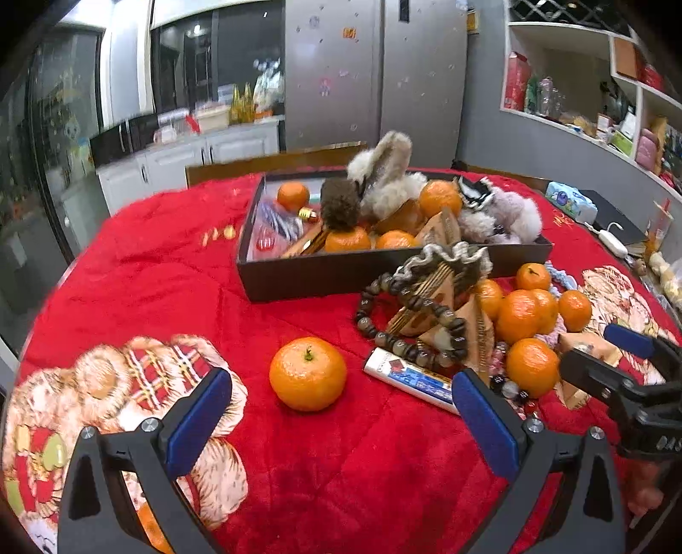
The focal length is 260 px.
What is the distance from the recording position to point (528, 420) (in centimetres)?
6.1

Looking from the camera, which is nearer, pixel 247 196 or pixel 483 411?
pixel 483 411

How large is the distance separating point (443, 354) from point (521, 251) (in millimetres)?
158

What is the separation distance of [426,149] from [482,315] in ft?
4.372

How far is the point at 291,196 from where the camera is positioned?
0.940 feet

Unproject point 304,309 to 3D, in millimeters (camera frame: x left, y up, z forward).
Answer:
(28, -13, 195)

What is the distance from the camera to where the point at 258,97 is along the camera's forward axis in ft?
4.093

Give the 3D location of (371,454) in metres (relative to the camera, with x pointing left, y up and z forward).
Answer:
(-0.016, -0.085, 0.118)

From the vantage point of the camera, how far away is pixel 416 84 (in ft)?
3.012

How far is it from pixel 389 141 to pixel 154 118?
196.7 cm

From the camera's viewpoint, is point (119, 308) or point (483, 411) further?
point (119, 308)

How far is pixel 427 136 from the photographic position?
1.116m

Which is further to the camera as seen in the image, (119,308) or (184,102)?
(184,102)

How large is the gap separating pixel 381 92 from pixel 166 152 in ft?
4.266

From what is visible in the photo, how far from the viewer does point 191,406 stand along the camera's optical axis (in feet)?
0.238

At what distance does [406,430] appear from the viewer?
12.8 cm

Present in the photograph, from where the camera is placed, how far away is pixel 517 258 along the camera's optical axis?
218 millimetres

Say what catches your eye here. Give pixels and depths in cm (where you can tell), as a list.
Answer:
- lone orange (308, 373): 12.4 cm
- dark box (299, 277): 18.9 cm
- white tube (409, 379): 14.4 cm
- bead bracelet (409, 324)
